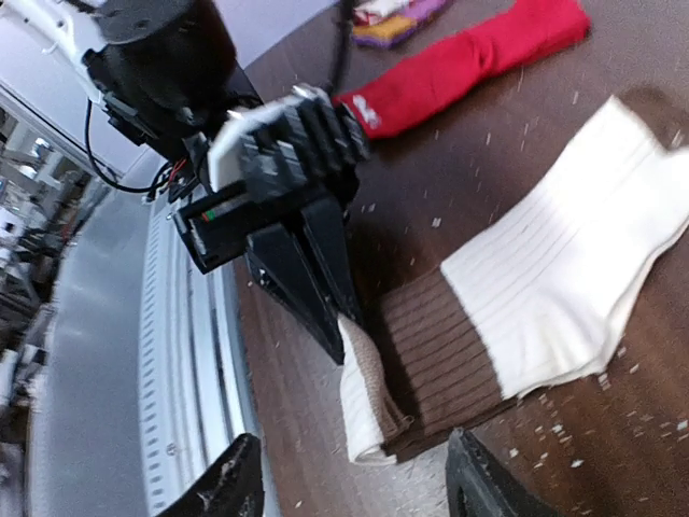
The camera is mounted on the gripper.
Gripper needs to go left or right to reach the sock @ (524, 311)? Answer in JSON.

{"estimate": "right"}

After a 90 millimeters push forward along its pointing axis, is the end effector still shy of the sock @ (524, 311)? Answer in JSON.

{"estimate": false}

